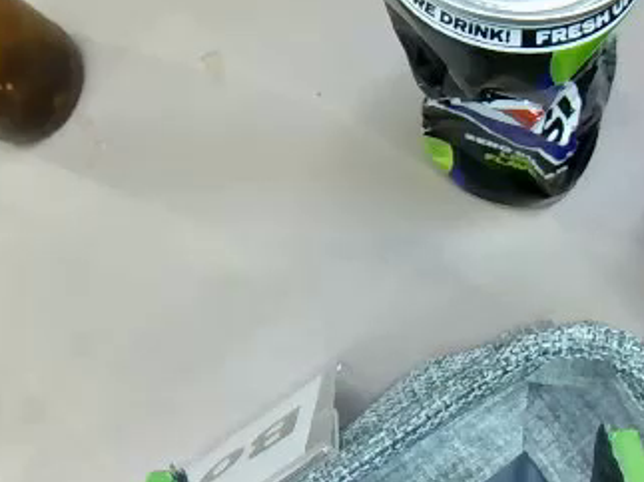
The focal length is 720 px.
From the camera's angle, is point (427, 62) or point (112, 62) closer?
point (427, 62)

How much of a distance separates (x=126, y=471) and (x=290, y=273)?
0.10m

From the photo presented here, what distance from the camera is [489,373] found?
166 millimetres

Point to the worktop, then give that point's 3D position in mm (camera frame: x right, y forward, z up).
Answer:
[220,186], at (-37, 266, 20)

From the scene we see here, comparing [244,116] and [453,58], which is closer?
[453,58]

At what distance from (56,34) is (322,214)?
13.1 cm

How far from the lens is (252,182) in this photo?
26.4cm

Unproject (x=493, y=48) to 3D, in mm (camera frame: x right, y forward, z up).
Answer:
(32, 128, 35)

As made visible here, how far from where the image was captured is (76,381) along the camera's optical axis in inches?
10.49

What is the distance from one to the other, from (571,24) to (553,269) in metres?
0.13

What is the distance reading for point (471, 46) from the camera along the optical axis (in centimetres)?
13.0

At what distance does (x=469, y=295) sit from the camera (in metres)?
0.24

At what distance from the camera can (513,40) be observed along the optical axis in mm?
126

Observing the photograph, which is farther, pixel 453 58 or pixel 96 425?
pixel 96 425

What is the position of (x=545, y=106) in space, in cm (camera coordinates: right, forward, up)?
(5.1, 15.9, 3.1)

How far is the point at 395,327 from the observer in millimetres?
246

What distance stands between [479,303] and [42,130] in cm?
18.4

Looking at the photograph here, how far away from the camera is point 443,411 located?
16.7 cm
